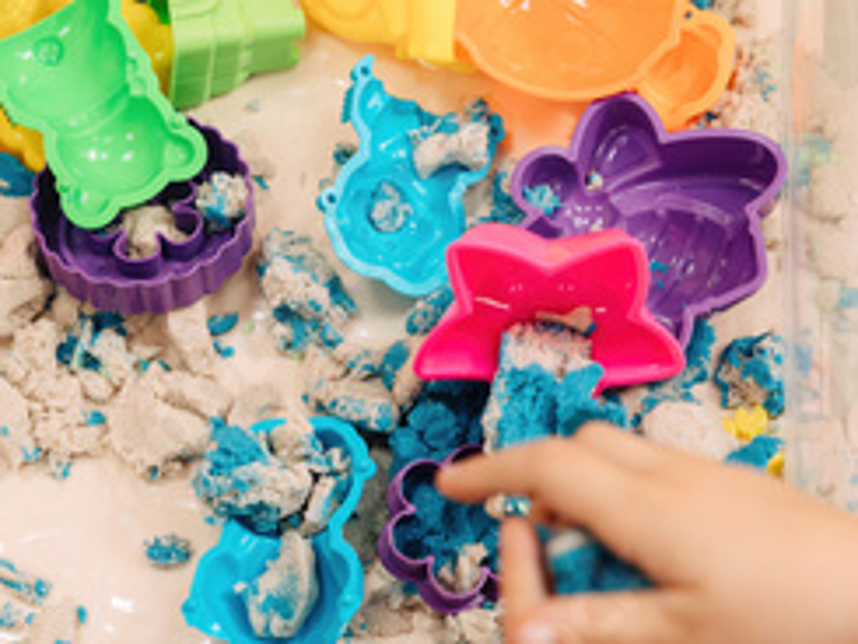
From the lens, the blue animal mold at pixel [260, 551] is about fifty-three centimetres away.
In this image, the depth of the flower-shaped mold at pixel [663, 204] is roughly fifty-six centimetres.
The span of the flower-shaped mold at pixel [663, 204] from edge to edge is six centimetres.
